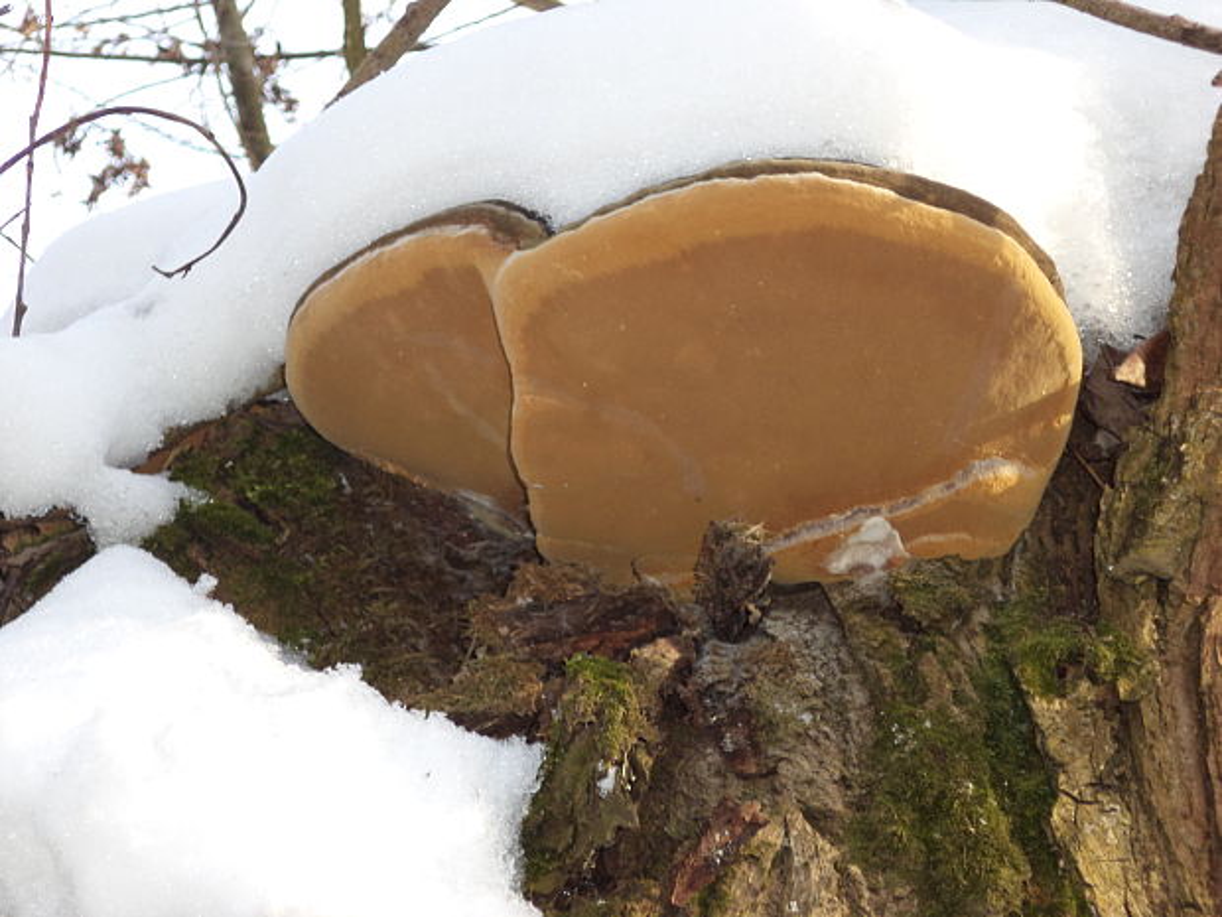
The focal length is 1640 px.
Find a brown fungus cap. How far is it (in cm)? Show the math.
Pixel: (712, 367)
Edges: (292, 355), (1079, 373)
Apparent size = √((1079 - 292)² + (373 - 355)²) = 787 px
True size ≈ 24.0 cm
Depth = focal length × true size / apparent size = 1640 × 24.0 / 787 = 50.0 cm
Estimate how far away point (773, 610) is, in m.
0.542
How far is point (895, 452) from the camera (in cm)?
50.9
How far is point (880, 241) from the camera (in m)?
0.456
